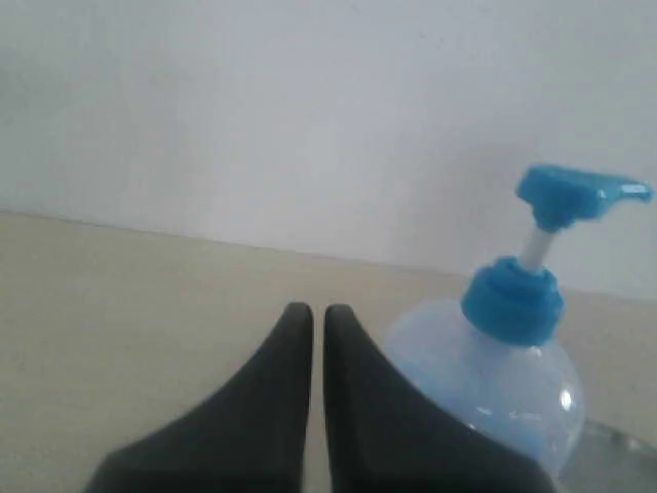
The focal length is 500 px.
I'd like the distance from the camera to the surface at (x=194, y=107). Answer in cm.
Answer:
Around 52.4 cm.
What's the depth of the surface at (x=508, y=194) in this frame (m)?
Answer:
It's about 0.587 m away.
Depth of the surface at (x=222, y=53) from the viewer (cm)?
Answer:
It's about 49.8 cm away.
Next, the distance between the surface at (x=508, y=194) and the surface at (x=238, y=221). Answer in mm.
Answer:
Around 316 mm, point to point.
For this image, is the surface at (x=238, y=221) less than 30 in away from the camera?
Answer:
yes
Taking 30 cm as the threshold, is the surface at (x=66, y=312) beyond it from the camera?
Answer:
yes
